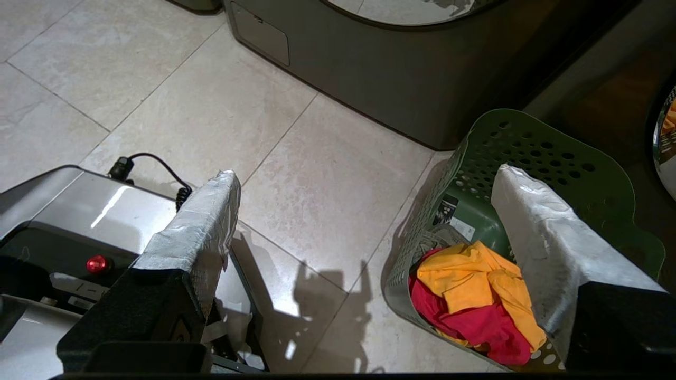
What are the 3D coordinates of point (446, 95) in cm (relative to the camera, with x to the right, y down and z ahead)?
(21.2, -19.1, 66.7)

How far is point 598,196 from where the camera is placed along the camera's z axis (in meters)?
0.568

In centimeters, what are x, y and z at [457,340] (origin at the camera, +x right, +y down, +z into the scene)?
(20.0, 25.0, 56.7)

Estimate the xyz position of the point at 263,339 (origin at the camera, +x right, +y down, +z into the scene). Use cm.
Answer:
(-15.9, 31.1, 71.3)

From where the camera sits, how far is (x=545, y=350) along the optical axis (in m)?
0.523

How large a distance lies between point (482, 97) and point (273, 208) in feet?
1.659

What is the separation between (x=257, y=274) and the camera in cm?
75.2

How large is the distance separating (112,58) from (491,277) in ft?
3.404

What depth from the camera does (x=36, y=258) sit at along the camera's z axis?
47.8 centimetres

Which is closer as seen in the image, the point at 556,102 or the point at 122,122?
the point at 556,102

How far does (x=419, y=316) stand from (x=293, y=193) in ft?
1.306

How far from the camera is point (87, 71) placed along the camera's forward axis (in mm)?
866

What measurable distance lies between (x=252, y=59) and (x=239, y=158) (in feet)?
0.966

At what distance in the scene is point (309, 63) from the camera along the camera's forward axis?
0.810 meters

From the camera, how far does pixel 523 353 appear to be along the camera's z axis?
517 mm

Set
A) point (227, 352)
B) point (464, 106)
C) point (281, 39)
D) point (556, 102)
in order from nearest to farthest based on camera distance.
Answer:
1. point (227, 352)
2. point (556, 102)
3. point (464, 106)
4. point (281, 39)

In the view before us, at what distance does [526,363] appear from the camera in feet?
1.731

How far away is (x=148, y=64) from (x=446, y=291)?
35.76 inches

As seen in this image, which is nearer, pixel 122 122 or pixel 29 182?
pixel 29 182

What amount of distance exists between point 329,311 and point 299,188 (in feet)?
0.962

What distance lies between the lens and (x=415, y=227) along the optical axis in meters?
0.697

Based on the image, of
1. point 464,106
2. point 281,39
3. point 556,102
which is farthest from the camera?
point 281,39

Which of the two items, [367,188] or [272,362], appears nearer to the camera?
[272,362]
